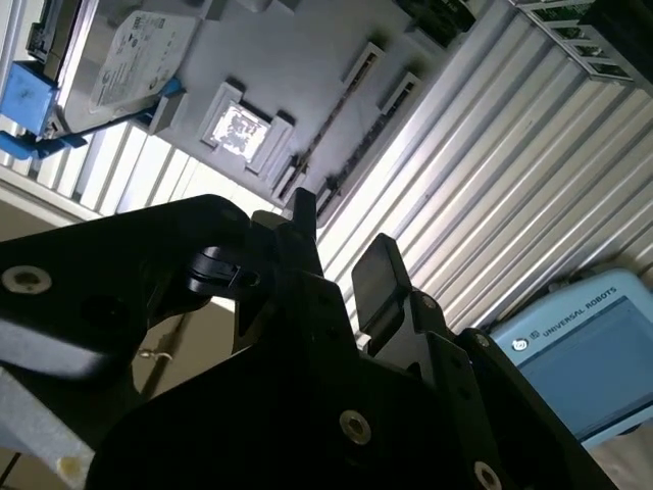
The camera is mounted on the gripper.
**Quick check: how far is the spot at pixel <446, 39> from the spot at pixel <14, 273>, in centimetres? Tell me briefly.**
From the spot at pixel <446, 39> to the spot at pixel <14, 273> it is 28.3 cm.

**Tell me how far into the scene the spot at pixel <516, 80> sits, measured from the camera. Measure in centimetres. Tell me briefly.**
The spot at pixel <516, 80> appears at a camera distance of 32.5 cm.

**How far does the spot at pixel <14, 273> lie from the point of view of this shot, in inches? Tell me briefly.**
Along the camera's viewing axis, the spot at pixel <14, 273> is 2.6 in out.

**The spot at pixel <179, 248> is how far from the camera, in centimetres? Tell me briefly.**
In camera coordinates, the spot at pixel <179, 248> has a depth of 8.9 cm.

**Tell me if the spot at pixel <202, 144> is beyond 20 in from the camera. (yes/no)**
no

